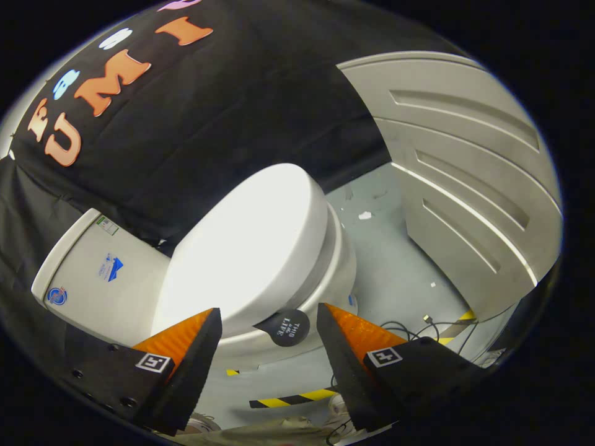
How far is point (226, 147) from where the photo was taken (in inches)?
31.98

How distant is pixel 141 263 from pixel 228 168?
63.9 centimetres

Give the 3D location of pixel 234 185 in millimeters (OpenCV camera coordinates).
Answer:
(-309, -218, 966)

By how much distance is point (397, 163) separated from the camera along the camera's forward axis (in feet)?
1.269

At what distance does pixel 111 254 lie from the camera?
35.8cm

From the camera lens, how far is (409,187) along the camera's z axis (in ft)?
1.301

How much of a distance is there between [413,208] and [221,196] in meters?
0.878

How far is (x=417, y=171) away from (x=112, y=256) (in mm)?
743

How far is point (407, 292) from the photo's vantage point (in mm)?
520

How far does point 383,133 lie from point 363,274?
50.8 centimetres

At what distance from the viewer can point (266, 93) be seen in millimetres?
676

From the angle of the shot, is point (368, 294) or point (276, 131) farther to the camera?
point (276, 131)

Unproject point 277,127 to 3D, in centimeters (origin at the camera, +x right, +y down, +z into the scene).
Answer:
(-7.4, -48.6, 80.3)

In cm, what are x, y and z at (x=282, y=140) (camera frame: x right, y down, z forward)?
(-5.7, -43.2, 85.4)

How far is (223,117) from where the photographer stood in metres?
0.709

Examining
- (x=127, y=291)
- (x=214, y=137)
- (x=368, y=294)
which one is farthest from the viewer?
(x=214, y=137)

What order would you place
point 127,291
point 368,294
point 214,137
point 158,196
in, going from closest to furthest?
point 127,291 → point 368,294 → point 214,137 → point 158,196

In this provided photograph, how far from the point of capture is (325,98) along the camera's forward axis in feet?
2.422

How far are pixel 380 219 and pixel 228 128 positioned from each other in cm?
76.1

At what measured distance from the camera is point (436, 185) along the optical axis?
298 millimetres

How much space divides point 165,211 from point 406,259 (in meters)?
1.180

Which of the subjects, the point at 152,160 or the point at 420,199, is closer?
the point at 420,199

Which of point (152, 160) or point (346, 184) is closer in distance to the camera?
point (152, 160)
